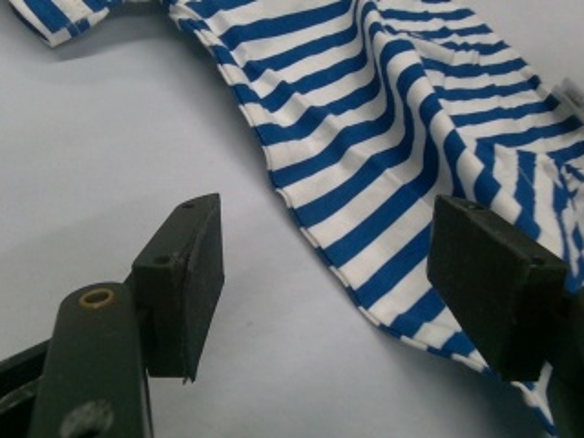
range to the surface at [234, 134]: 17.1 cm.
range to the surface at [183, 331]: 7.2 cm.
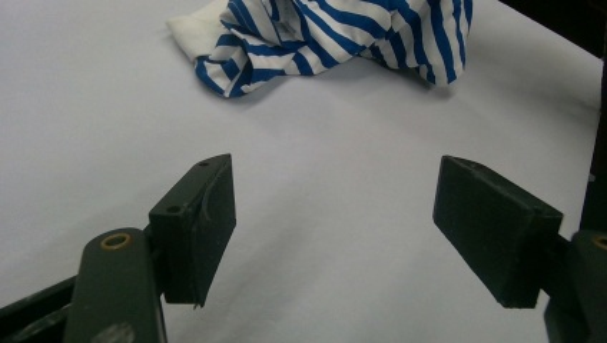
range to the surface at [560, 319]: 6.5 cm.
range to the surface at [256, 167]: 17.8 cm.
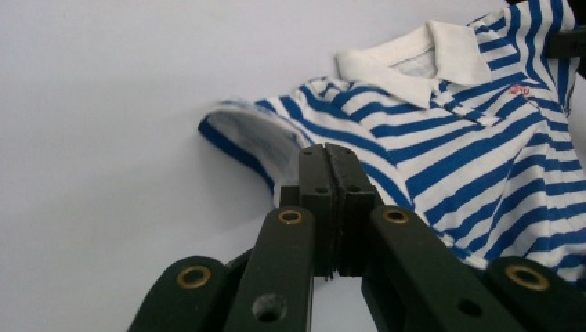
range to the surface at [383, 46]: 27.0 cm.
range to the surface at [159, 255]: 13.0 cm.
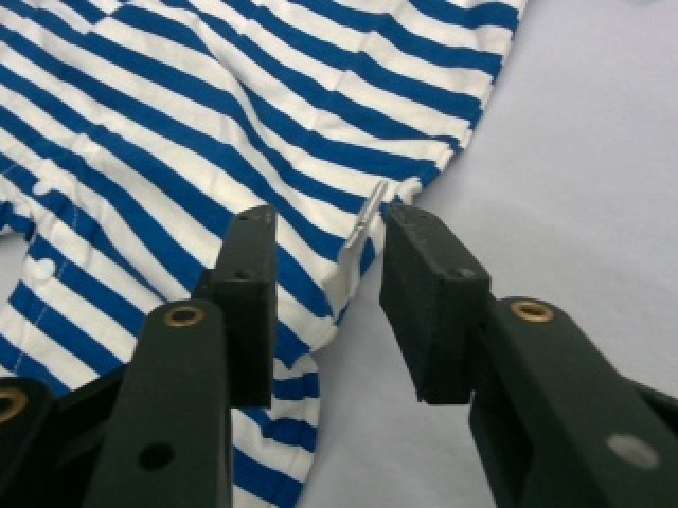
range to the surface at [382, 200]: 16.0 cm.
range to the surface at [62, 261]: 17.4 cm.
